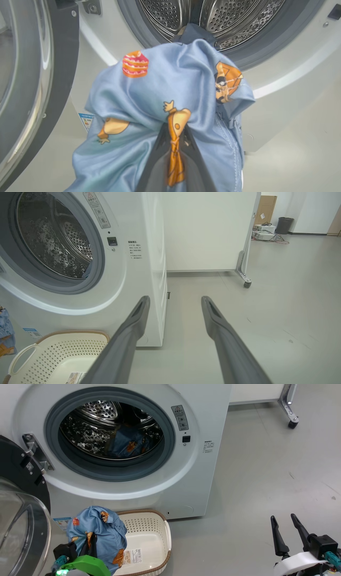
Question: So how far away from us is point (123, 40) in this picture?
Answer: 29.3 centimeters

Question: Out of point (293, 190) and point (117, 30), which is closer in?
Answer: Point (117, 30)

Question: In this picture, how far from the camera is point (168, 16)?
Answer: 35.4 centimeters

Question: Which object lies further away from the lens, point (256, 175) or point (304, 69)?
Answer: Point (256, 175)

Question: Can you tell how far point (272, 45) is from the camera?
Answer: 29.2 centimeters

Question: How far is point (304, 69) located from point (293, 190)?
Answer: 49.0 centimeters

